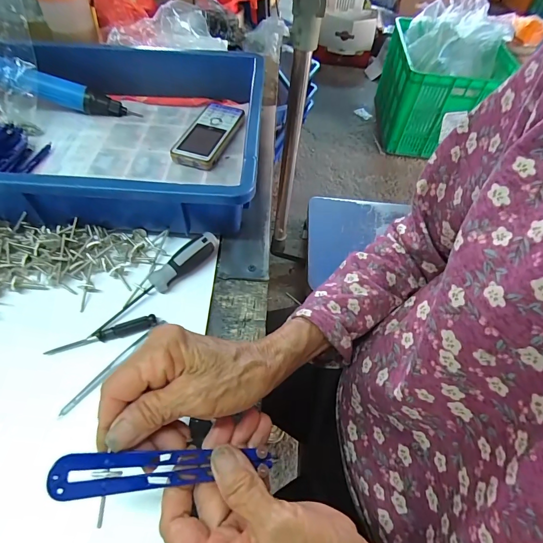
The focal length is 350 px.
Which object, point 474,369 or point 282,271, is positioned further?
point 282,271

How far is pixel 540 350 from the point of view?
16.7 cm

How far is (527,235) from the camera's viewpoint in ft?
0.553

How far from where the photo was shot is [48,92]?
1.565ft

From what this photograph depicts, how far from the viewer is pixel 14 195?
0.325 m

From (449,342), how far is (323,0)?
2.200ft

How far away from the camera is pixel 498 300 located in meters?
0.170

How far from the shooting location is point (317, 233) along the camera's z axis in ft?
3.851

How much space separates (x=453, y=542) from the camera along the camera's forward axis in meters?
0.198

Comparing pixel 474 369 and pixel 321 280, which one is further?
pixel 321 280

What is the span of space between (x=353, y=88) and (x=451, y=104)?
2.706ft

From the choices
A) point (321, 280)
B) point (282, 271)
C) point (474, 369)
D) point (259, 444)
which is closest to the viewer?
point (474, 369)

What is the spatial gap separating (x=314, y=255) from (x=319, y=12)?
639 mm

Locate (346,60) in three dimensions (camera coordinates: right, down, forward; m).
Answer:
(0.500, -1.410, 2.345)

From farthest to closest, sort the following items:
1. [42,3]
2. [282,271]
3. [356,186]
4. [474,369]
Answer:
[356,186] → [282,271] → [42,3] → [474,369]

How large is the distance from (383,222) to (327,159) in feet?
1.995

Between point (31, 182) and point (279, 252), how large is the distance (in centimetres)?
89.4

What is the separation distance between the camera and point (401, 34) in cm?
163.8

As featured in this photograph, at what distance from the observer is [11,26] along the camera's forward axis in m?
0.593

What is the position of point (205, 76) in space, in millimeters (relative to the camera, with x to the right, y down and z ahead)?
(-98, -288, 518)

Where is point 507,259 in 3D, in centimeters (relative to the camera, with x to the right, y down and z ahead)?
(11.7, -0.6, 17.4)

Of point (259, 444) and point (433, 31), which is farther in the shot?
point (433, 31)

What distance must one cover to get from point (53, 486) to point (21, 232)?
0.931ft
